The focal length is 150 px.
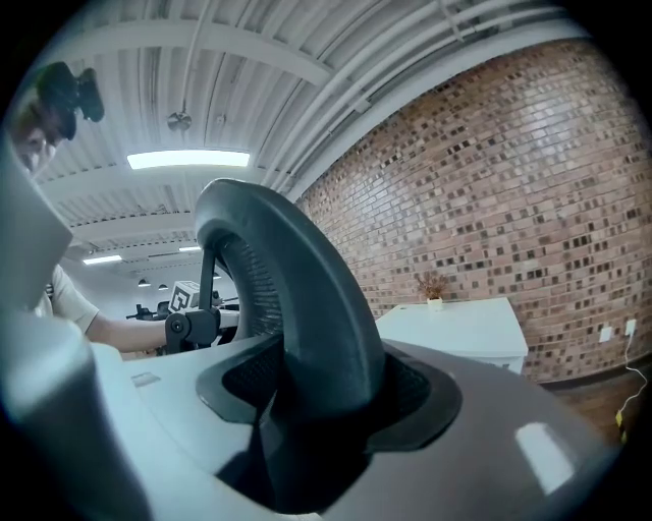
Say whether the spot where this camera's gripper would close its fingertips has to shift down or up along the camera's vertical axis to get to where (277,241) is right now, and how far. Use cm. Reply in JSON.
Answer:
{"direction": "up", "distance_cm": 6.2}

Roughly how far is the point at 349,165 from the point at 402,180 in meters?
0.636

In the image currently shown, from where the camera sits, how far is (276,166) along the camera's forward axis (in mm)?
1694

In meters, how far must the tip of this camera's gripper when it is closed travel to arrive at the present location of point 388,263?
1.267

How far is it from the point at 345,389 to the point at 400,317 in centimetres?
105.1

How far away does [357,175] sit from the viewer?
140.5 centimetres

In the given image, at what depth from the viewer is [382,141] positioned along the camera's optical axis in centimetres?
114.0

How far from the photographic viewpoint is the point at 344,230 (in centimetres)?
160.3

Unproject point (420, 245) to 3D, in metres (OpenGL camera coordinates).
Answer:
(0.689, 0.104, -1.037)

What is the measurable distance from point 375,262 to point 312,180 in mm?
1381

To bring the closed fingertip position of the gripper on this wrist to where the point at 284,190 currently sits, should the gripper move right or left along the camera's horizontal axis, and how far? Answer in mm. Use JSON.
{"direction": "left", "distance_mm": 711}

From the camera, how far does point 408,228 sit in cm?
109.7

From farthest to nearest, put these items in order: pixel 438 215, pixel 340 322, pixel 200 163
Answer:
pixel 200 163
pixel 438 215
pixel 340 322

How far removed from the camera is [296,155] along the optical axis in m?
1.555

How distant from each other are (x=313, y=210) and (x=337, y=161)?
68.9 centimetres

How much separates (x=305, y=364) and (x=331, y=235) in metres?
1.727

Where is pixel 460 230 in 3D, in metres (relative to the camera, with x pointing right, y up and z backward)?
(0.871, 0.191, -0.808)

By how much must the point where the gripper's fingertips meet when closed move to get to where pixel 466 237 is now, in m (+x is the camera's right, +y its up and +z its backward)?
(0.901, 0.196, -0.681)

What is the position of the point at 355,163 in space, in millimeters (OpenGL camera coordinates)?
(283, 980, -1401)

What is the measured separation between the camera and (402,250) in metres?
1.147

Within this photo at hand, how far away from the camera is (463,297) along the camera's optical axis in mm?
822

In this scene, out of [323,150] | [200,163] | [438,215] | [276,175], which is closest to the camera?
[438,215]

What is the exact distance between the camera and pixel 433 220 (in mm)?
943

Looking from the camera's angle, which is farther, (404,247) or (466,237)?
(404,247)

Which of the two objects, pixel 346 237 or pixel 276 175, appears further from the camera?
pixel 276 175

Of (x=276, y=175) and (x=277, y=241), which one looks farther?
(x=276, y=175)

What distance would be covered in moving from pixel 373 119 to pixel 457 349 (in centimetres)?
185.1
